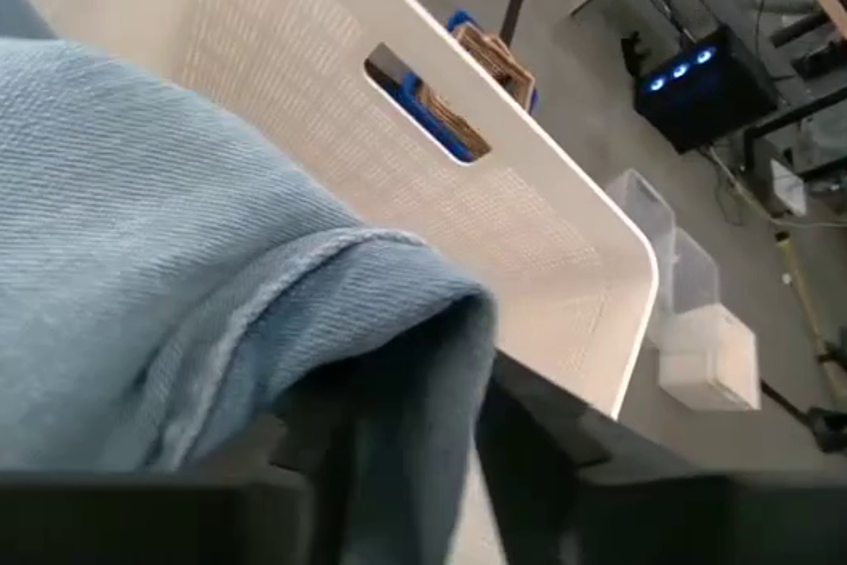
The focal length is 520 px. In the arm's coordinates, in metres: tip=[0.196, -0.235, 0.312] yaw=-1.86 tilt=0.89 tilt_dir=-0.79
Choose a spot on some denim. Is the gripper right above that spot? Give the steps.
Denim: at (390, 334)
Going straight down, the gripper lands at: (408, 368)
Error right in the picture ~ -0.018 m
Error up in the picture ~ -0.001 m
Picture right, in the arm's axes = (cos(yaw), sin(yaw)) = (cos(-1.86), sin(-1.86)) = (-0.285, -0.958)
Picture up, in the arm's axes = (-sin(yaw), cos(yaw)) = (0.958, -0.285)
Move = error right * picture right + error up * picture up = -0.018 * (-0.285, -0.958) + (-0.001) * (0.958, -0.285) = (0.004, 0.018) m
New position = tip + move = (0.196, -0.235) + (0.004, 0.018) = (0.200, -0.217) m
Distance to move = sqrt(0.004**2 + 0.018**2) = 0.018 m
Lined up (within 0.02 m)? 0.018 < 0.02, so yes
